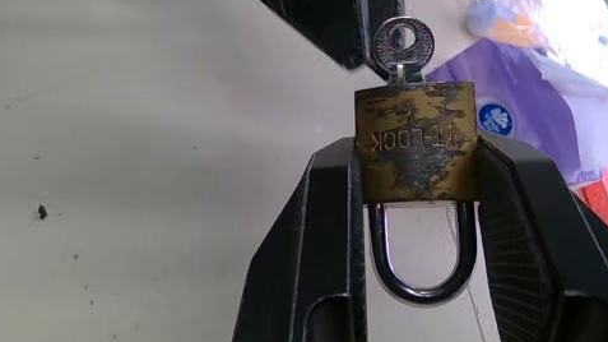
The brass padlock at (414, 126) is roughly 2.1 centimetres across.
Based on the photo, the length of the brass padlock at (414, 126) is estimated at 5.7 centimetres.
